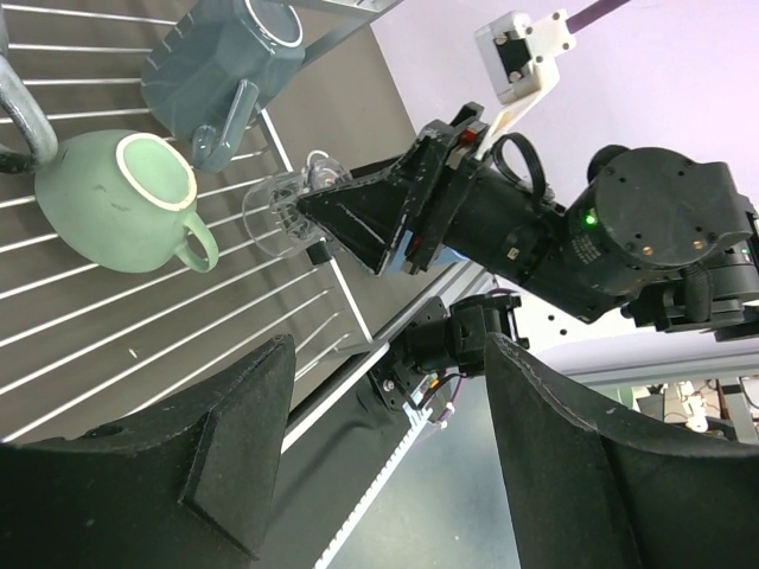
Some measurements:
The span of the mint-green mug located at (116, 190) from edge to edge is 9 cm.
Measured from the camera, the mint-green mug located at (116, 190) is 26 cm away.
